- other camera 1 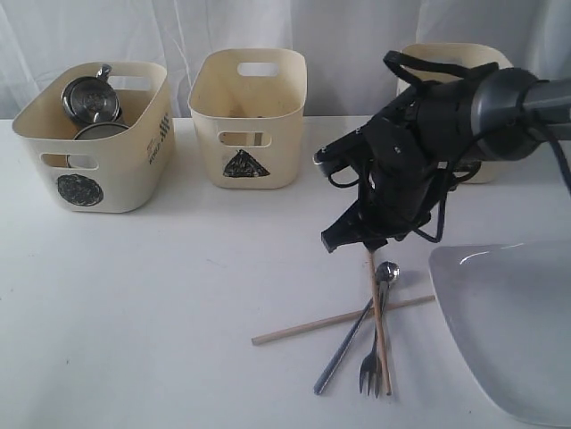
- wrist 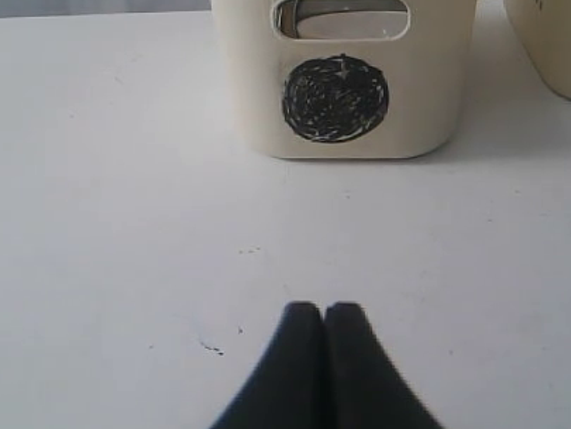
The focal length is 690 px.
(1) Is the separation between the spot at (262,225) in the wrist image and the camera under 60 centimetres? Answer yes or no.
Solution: yes
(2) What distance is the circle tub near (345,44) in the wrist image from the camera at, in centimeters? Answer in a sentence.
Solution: The circle tub near (345,44) in the wrist image sits 40 centimetres from the camera.
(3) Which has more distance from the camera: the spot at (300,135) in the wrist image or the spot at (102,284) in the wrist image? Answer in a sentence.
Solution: Between the spot at (102,284) in the wrist image and the spot at (300,135) in the wrist image, the object deeper in the scene is the spot at (300,135) in the wrist image.
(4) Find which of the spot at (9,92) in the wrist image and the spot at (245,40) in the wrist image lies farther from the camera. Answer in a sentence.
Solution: Of the spot at (9,92) in the wrist image and the spot at (245,40) in the wrist image, the one with the larger depth is the spot at (9,92) in the wrist image.
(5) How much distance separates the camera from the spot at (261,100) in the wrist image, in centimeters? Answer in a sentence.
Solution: From where the picture was taken, the spot at (261,100) in the wrist image is about 44 centimetres away.
